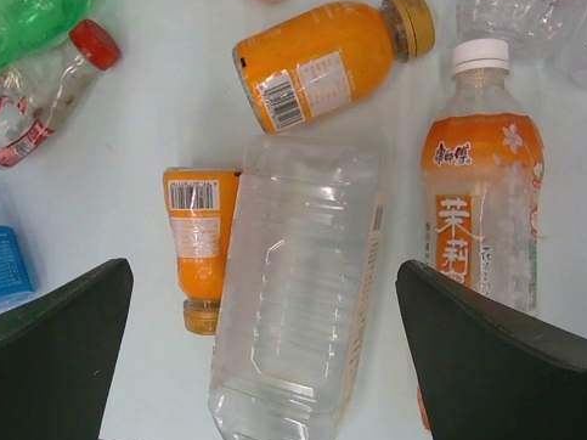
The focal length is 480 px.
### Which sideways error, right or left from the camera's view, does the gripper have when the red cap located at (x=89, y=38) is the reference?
right

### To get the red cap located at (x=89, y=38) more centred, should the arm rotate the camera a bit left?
yes

